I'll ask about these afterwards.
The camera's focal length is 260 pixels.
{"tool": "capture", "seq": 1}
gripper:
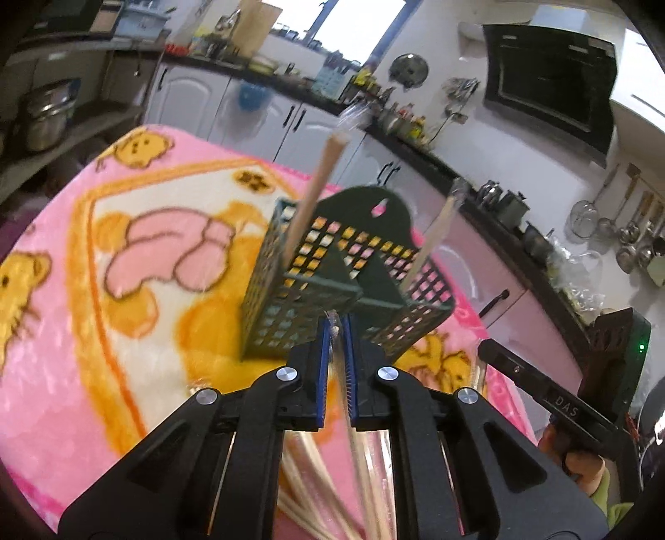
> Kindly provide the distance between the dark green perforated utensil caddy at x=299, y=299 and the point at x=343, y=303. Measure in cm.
3.2
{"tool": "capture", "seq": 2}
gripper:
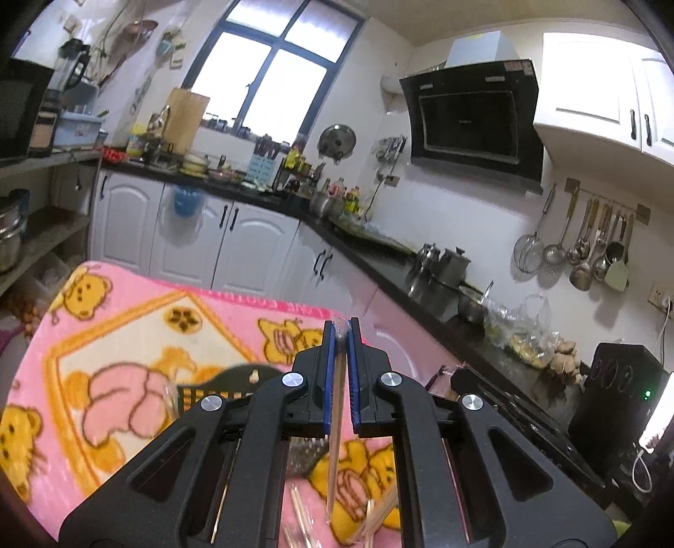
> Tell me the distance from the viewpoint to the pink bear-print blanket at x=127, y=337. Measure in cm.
34.6
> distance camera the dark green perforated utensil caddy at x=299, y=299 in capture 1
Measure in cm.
17.2
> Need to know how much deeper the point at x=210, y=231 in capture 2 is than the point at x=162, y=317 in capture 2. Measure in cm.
84.8
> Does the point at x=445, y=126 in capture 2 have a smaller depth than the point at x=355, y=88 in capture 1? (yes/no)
Yes
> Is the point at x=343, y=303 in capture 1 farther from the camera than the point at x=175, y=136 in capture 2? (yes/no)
No
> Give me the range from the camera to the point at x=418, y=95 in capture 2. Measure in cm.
120.5
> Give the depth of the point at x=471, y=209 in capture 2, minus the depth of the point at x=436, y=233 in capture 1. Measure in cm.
91.6
